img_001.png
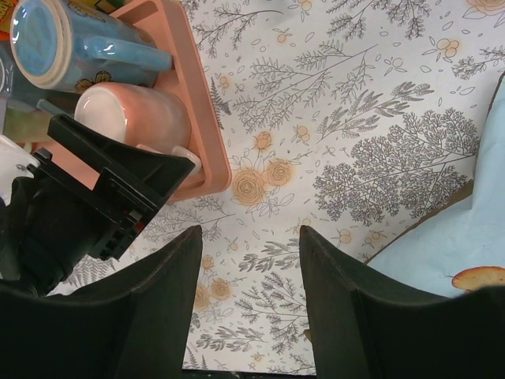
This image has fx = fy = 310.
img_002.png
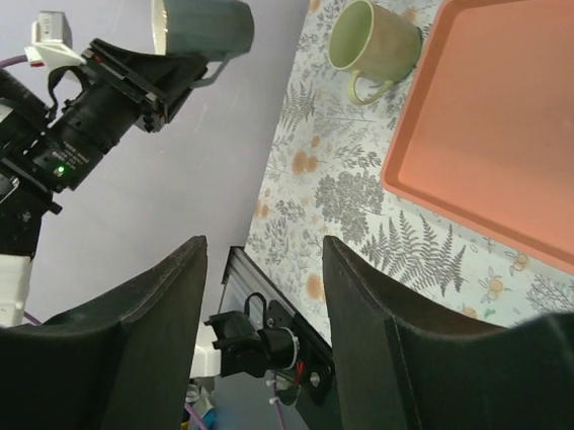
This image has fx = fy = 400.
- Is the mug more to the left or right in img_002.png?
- right
